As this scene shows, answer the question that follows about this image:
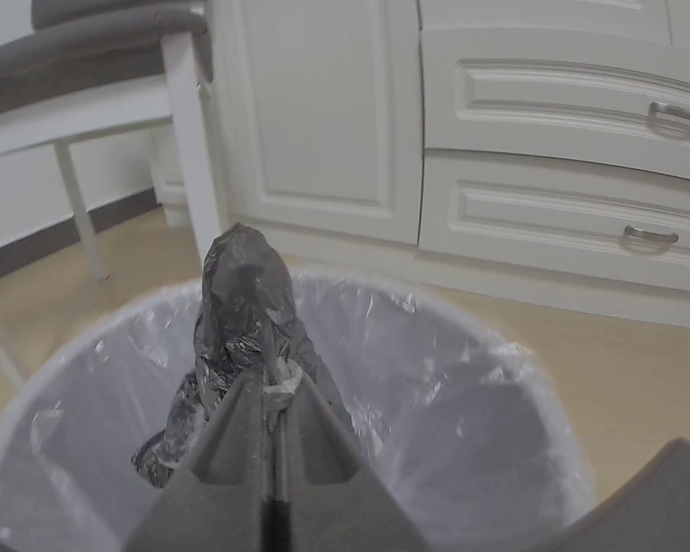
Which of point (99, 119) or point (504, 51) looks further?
point (504, 51)

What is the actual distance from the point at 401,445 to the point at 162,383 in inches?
5.28

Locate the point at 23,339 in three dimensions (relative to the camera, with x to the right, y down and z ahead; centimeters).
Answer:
(-60.4, 16.7, 35.8)

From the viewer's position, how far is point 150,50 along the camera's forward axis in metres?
0.160

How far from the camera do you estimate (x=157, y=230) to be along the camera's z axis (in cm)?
82.4

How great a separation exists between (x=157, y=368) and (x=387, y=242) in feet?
1.610

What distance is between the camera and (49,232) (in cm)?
61.9

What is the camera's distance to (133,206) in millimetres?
894

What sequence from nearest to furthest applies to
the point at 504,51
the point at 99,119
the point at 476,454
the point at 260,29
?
1. the point at 476,454
2. the point at 99,119
3. the point at 504,51
4. the point at 260,29

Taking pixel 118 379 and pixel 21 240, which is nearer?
pixel 118 379

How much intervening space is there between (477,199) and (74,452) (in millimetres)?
547

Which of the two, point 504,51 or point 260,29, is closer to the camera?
point 504,51

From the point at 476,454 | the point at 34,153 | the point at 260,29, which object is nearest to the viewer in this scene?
the point at 476,454

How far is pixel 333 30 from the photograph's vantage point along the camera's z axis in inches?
15.35

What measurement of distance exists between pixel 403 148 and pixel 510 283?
308mm

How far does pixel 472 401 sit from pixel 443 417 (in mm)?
17

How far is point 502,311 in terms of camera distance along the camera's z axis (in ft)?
1.716

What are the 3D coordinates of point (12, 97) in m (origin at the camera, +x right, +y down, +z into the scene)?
(-0.273, -0.140, 0.111)

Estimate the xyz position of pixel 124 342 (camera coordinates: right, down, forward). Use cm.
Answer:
(-11.8, 4.3, 13.4)

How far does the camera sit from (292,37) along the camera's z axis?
16.33 inches

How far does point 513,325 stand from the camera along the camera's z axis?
49.4 cm

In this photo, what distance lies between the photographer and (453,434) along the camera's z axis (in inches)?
5.27

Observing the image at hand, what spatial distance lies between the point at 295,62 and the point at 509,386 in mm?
555
